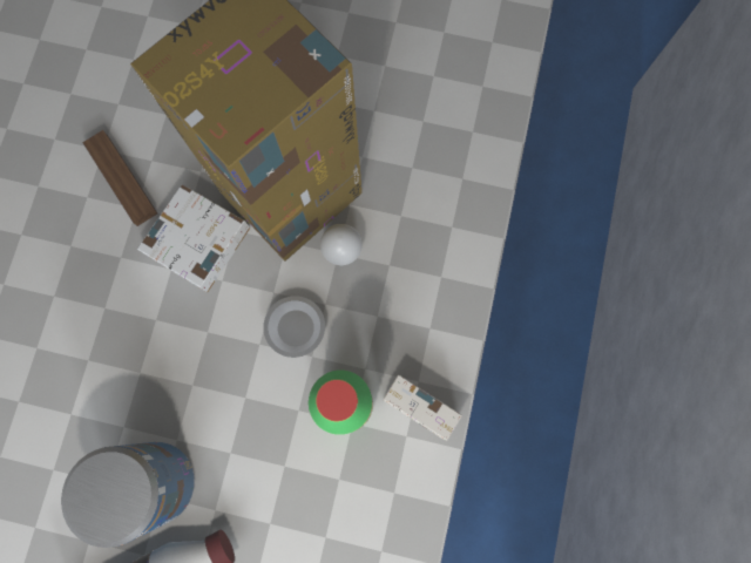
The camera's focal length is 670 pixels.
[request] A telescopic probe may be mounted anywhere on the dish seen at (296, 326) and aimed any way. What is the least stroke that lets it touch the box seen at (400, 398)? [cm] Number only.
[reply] 7.7
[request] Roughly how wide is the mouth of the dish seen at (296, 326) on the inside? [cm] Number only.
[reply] 4.9
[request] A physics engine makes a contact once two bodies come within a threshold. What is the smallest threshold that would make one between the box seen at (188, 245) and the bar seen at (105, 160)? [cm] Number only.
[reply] 1.5
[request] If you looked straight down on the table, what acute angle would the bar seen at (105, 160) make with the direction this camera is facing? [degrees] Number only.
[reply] 33
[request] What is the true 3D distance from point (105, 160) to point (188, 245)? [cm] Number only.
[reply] 13.1
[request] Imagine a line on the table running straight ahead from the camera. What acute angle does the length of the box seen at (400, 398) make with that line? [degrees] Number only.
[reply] 56
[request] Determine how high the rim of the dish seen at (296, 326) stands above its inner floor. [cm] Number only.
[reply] 1.2
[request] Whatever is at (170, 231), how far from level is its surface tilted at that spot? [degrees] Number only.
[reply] 0
